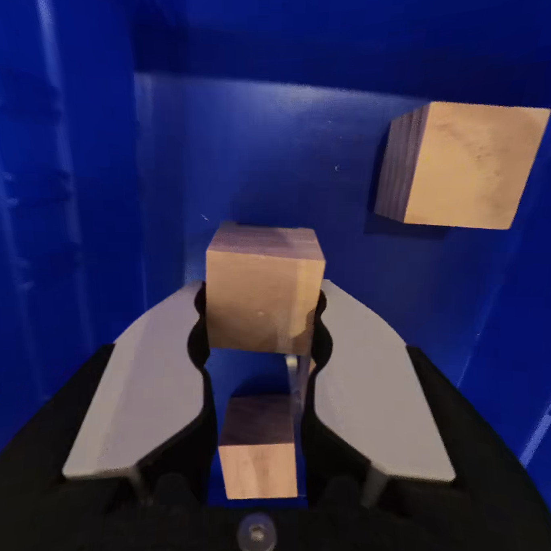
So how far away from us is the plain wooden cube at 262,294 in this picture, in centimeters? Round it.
11 cm
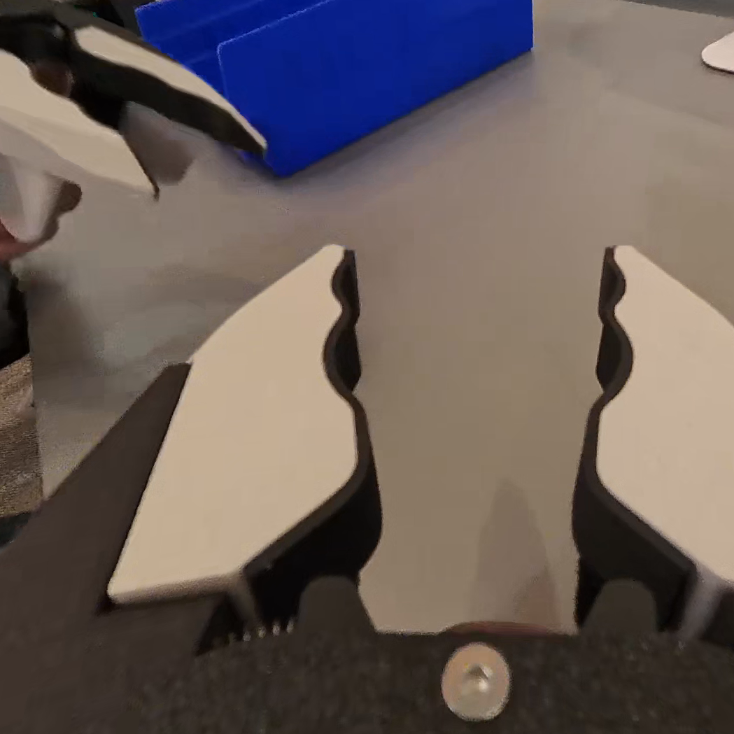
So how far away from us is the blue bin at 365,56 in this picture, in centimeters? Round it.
40 cm
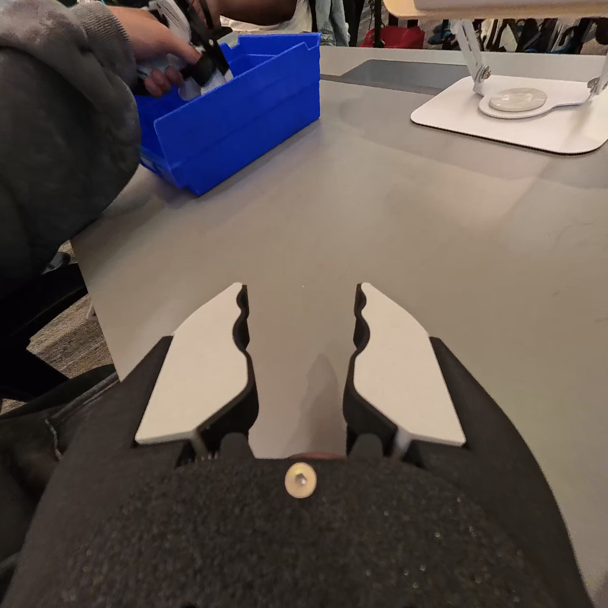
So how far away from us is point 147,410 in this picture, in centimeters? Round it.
7 cm
